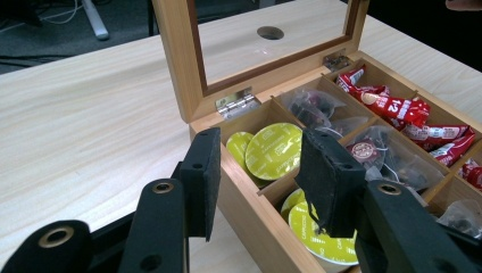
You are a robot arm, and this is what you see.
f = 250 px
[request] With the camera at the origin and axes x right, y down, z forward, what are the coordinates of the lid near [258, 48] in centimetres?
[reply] 2.9, -14.8, 41.4
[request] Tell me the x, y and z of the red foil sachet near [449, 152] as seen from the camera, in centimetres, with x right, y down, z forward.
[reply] 18.1, 1.4, 21.3
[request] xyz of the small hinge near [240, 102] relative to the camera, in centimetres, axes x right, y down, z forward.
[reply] -0.1, -3.0, 21.8
